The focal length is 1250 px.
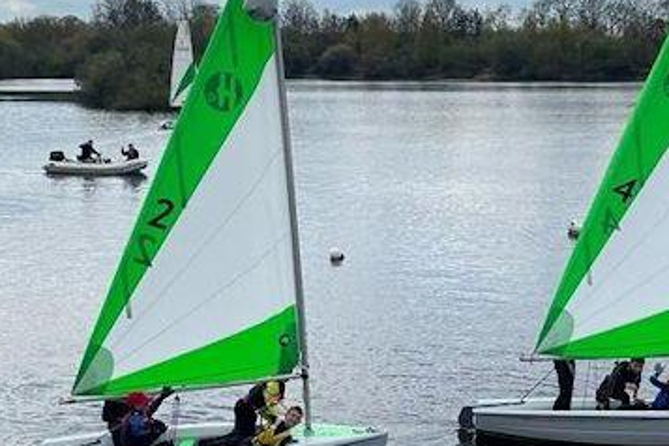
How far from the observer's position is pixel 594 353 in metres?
24.6

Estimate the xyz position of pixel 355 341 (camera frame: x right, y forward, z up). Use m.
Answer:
(0.54, 32.22, -3.07)

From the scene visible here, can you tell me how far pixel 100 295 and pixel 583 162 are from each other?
44991 mm

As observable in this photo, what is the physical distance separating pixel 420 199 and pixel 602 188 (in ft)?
117

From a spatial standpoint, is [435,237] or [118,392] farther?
[435,237]

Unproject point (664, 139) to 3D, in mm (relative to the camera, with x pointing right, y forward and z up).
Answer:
(6505, 24327, 1644)

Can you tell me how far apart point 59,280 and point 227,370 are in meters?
19.1

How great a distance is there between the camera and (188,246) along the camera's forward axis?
22.5 metres

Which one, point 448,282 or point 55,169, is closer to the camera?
point 448,282

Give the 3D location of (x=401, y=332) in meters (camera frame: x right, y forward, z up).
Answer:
(1.79, 33.00, -2.90)

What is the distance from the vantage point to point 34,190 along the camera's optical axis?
6472 cm

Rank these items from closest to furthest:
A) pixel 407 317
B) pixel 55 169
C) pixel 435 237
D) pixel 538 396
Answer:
pixel 538 396 → pixel 407 317 → pixel 435 237 → pixel 55 169

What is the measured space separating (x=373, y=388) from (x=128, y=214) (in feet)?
98.5

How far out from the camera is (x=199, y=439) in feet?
73.8

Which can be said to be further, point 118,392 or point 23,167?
point 23,167

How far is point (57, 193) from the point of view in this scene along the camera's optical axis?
208 feet

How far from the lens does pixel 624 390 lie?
78.4ft

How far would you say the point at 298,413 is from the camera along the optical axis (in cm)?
2235

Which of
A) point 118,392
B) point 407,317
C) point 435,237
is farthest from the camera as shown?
point 435,237

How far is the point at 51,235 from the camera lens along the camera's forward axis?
50.1m

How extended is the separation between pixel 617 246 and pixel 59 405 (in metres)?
12.2

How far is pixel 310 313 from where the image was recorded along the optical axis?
35566 millimetres

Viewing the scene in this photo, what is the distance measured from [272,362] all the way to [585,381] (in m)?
8.45
